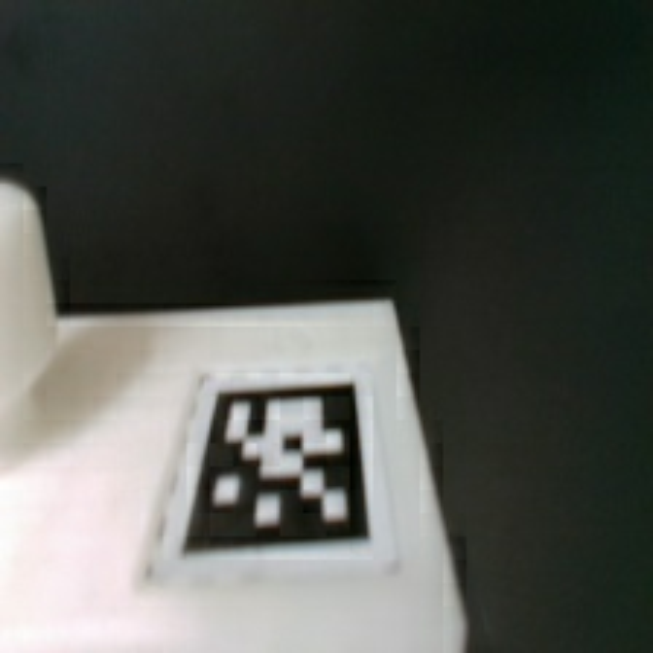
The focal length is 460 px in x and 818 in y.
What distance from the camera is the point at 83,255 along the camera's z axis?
98 mm

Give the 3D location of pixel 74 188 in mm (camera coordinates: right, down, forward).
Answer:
(-53, -15, 95)

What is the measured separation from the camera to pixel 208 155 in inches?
3.75

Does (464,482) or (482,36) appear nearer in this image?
(482,36)

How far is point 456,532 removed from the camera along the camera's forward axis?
0.12m

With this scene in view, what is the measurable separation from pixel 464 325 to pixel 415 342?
0.01 m

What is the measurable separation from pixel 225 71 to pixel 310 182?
0.02 meters

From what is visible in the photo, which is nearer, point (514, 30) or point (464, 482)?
point (514, 30)

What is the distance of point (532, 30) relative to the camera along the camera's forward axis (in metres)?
0.09

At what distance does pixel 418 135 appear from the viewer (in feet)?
0.32

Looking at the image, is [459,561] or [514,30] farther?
[459,561]

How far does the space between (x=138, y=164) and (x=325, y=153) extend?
3.8 centimetres

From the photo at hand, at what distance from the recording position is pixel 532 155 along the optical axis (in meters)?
0.10

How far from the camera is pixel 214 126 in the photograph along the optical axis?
0.309ft

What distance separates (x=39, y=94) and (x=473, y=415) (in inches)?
4.00

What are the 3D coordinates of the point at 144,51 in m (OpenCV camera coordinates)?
(-0.037, -0.030, 0.090)

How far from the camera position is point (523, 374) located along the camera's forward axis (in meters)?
0.11

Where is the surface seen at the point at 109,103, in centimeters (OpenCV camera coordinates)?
(-4.4, -2.4, 9.2)

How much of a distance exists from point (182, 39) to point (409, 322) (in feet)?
0.19

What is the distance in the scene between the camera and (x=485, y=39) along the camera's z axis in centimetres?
9.4

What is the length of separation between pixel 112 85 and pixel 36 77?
14 millimetres
